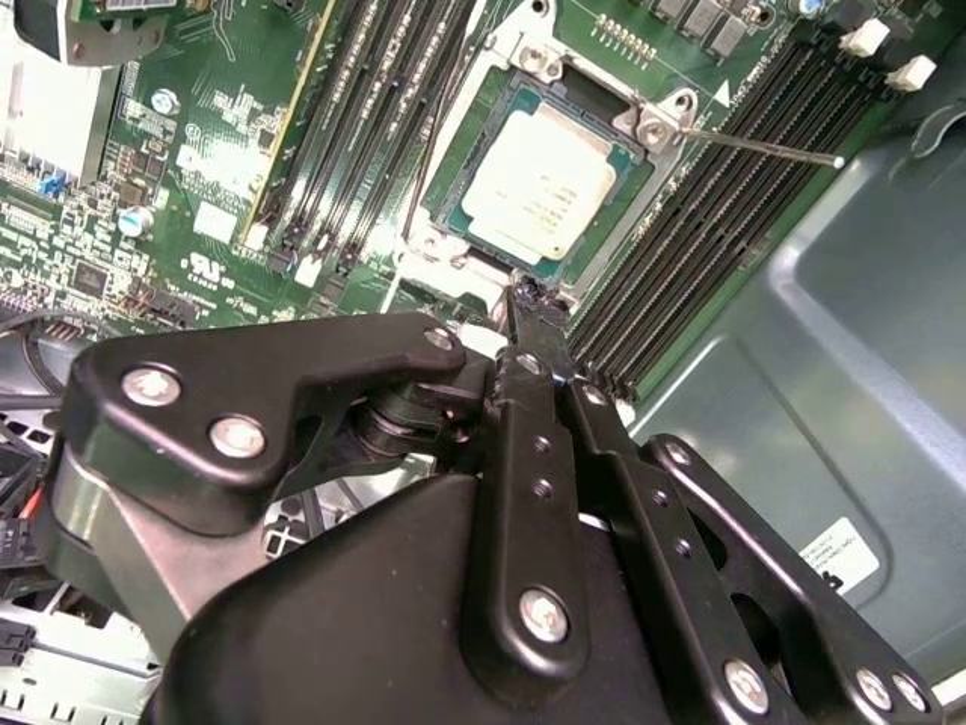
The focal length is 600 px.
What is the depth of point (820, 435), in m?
0.173
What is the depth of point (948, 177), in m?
0.175
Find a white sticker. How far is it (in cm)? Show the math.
Location: (839, 555)
Edge pixels: (821, 533), (860, 580)
Span in the image = sqrt((860 - 821)**2 + (580 - 533)**2) = 61 px
Actual span ~ 1.4 cm
Distance from the camera = focal length * actual span / span in the image = 600 * 1.4 / 61 = 13.8 cm
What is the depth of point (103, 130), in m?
0.195
